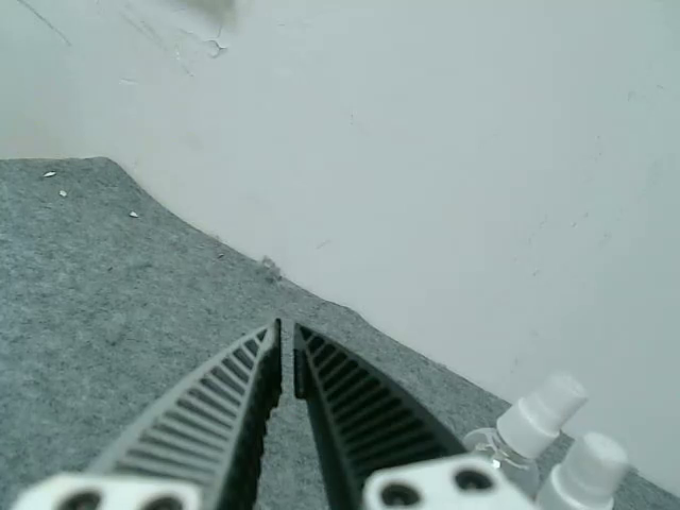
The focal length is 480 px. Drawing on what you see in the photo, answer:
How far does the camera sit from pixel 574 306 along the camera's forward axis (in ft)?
1.462

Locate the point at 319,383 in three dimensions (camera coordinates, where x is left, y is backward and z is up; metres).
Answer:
(0.003, -0.109, -0.029)

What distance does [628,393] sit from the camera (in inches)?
17.93

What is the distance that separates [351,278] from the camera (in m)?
0.505

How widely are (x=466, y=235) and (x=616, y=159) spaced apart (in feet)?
0.442

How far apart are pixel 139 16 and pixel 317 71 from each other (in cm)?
19.2

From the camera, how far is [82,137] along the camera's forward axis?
21.50 inches

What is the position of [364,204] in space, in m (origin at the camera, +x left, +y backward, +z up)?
(-0.030, -0.475, 0.048)

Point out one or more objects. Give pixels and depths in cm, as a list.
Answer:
- white wall [425, 160]: 44.4 cm

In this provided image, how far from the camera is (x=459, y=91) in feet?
1.371

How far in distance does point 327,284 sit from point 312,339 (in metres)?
0.388

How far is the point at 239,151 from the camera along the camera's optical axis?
49.6cm

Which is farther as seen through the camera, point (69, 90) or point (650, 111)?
point (69, 90)

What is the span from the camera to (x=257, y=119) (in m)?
0.481

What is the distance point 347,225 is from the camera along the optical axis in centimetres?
48.7

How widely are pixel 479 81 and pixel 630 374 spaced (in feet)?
0.989
